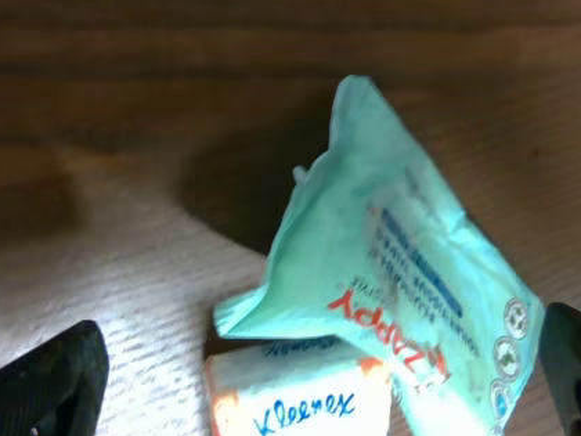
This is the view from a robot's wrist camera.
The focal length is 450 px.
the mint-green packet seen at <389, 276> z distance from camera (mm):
127
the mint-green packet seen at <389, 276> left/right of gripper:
right
